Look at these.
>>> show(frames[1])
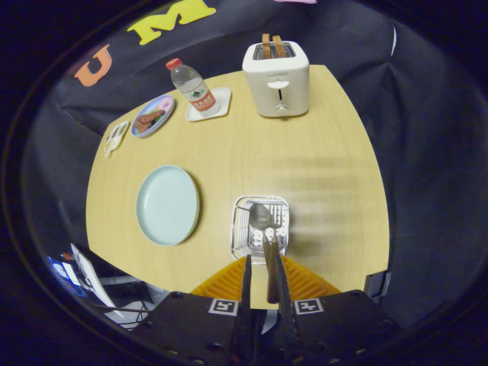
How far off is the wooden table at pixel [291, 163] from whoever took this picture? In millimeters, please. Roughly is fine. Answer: 330 millimetres
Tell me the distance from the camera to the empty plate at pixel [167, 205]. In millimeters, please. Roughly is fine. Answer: 374 millimetres
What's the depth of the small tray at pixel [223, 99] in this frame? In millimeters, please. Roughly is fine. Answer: 430 millimetres
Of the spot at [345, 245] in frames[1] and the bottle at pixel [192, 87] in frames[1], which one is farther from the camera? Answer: the bottle at pixel [192, 87] in frames[1]
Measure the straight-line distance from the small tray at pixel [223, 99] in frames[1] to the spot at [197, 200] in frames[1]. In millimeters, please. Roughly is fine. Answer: 343 millimetres
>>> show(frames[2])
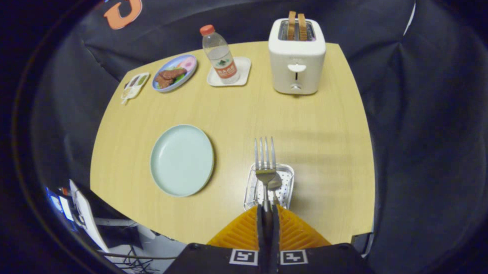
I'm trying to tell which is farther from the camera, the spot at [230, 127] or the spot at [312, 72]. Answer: the spot at [230, 127]
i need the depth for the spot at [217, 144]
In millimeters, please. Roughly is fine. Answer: 411 millimetres
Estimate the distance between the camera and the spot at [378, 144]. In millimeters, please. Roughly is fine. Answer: 607 millimetres
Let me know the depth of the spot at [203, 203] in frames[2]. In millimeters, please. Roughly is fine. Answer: 361 millimetres
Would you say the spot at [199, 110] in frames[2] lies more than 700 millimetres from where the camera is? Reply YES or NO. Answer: NO
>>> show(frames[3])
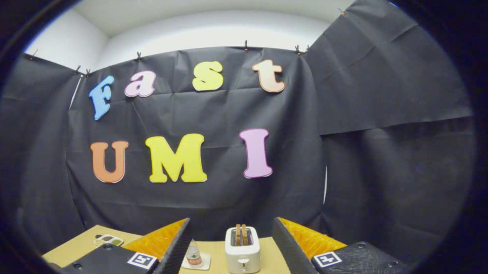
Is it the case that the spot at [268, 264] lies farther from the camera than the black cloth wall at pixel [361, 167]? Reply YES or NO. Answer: NO
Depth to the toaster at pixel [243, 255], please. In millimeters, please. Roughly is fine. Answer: 387 millimetres
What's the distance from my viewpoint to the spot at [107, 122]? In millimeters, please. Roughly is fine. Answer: 821 millimetres
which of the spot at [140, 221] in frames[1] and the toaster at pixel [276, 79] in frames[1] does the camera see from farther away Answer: the spot at [140, 221] in frames[1]
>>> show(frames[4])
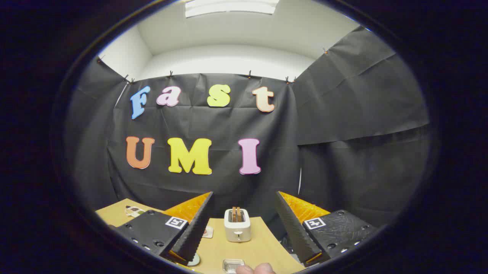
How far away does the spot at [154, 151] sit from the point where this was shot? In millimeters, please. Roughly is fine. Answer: 782 millimetres
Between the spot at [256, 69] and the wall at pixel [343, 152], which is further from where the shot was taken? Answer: the spot at [256, 69]
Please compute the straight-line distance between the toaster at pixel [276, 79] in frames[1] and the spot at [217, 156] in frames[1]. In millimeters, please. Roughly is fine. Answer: 234 millimetres
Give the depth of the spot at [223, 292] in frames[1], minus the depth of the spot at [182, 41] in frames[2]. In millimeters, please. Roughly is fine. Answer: -568 millimetres
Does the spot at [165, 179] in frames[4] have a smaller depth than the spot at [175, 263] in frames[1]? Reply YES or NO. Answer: NO
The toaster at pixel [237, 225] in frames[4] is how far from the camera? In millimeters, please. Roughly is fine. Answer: 416 millimetres
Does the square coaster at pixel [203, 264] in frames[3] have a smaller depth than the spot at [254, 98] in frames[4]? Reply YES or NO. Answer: YES
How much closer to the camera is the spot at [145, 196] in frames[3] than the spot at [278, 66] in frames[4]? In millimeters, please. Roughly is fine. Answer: 393 millimetres
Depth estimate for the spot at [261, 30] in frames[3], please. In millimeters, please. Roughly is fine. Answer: 1087 millimetres
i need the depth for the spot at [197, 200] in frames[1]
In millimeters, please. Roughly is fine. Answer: 332 millimetres
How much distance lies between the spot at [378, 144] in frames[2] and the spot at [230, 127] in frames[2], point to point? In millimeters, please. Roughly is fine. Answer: 732 millimetres
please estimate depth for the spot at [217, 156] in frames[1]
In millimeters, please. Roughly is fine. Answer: 380 millimetres
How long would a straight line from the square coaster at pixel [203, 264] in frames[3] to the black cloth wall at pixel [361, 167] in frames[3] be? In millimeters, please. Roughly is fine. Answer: 821 millimetres
